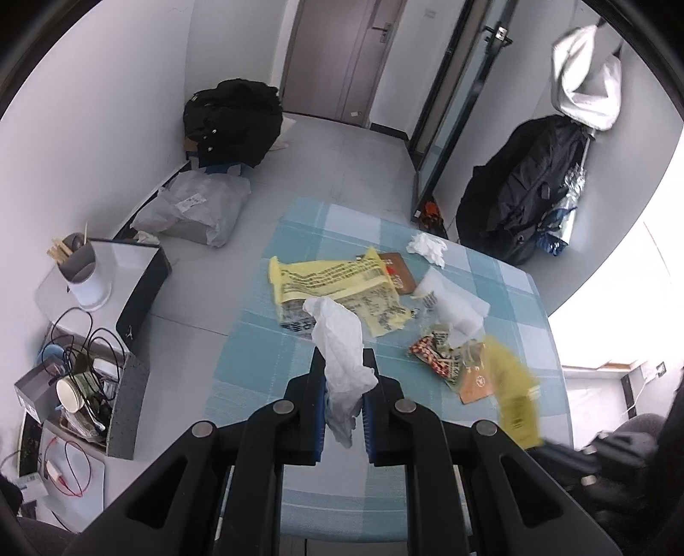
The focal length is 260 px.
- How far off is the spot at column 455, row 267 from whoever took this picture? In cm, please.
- 35.2 centimetres.
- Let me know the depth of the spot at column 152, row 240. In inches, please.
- 23.7 inches.
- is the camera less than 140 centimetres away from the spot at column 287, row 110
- No.
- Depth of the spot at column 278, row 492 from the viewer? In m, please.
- 0.048 metres.
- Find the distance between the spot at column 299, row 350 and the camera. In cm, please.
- 22.7 centimetres.
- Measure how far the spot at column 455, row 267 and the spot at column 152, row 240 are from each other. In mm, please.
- 752 millimetres.
